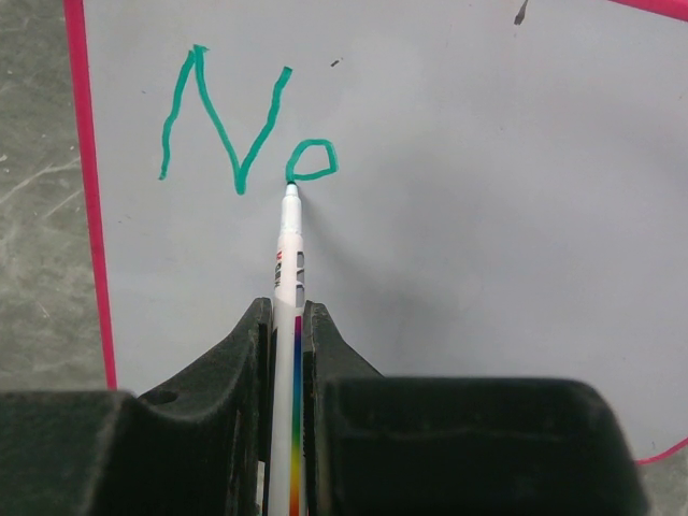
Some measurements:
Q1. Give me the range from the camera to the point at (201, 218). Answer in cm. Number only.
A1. 20.0

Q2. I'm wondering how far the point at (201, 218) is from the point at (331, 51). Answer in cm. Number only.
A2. 9.0

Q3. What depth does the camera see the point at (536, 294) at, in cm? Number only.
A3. 24.5

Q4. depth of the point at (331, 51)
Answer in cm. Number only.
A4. 15.5

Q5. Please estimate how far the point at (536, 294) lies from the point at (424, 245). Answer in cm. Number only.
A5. 7.2

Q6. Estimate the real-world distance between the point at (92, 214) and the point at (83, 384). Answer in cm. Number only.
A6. 17.9

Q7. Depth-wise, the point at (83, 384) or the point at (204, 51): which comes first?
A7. point at (204, 51)

